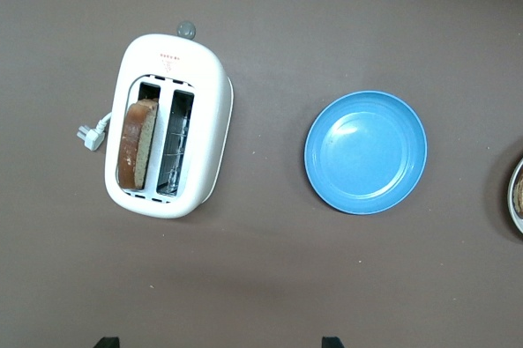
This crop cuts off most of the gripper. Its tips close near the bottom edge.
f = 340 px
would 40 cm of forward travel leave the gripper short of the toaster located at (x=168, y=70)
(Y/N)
N

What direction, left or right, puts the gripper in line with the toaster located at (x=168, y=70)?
left

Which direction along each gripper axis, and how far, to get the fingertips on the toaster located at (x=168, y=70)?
7.8 cm to the left / 21.2 cm up / 25.5 cm forward

